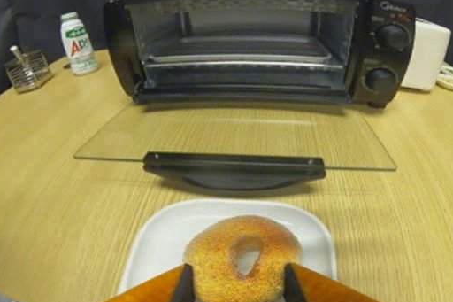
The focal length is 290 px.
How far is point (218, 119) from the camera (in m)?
0.35
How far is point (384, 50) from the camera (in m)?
0.27
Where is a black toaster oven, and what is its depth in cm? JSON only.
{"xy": [258, 46], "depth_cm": 39.1}
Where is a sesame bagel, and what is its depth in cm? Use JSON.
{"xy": [232, 283], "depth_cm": 13.3}
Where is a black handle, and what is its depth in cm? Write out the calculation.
Location: (234, 168)
Edge pixels: (144, 170), (325, 176)
Apparent span = √((325 − 144)² + (176 − 170)²) = 181 px
Physical span ≈ 14.8 cm
Distance from the camera = focal length × physical span ÷ apparent span = 290 × 14.8 ÷ 181 = 23.7 cm
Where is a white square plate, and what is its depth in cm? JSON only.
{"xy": [170, 230], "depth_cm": 20.8}
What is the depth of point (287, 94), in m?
0.34
